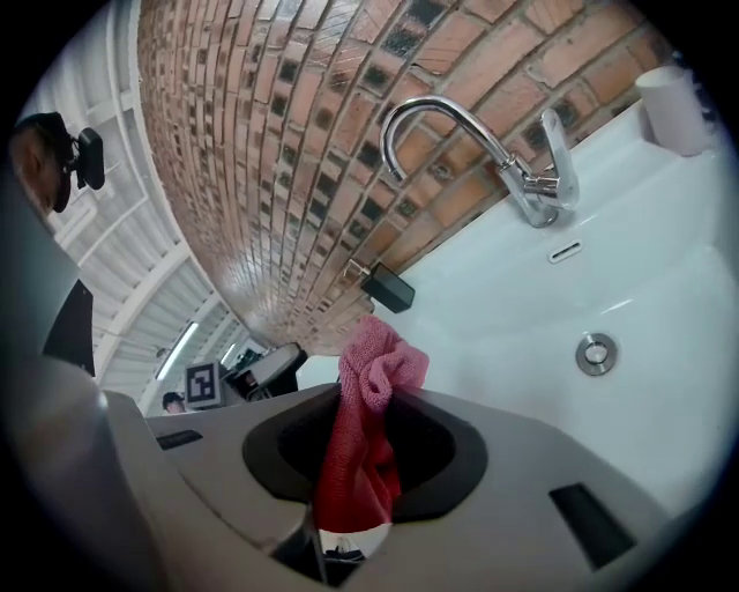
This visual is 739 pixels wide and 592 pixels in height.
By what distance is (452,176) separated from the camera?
26.4 centimetres

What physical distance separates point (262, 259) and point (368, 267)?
24.14 inches

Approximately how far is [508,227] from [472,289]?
132 millimetres

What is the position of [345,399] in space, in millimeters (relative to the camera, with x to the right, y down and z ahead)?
(-13, 61, 94)

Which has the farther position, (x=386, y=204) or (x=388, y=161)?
(x=386, y=204)

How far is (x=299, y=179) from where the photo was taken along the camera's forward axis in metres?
0.39

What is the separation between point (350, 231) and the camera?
46.4cm

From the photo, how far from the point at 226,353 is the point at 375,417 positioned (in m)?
4.65

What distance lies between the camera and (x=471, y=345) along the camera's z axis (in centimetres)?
23.9

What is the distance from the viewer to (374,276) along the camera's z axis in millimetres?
422

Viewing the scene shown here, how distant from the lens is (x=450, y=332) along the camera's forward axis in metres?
0.29

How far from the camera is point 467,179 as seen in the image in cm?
25.7

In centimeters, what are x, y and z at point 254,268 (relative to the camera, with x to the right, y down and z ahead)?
(-68.0, -16.7, 94.6)

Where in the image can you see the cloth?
[366, 429]

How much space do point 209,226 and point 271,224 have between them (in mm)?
658

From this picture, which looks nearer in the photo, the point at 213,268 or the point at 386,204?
the point at 386,204

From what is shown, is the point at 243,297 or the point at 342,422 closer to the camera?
the point at 342,422

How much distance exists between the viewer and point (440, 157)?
249mm
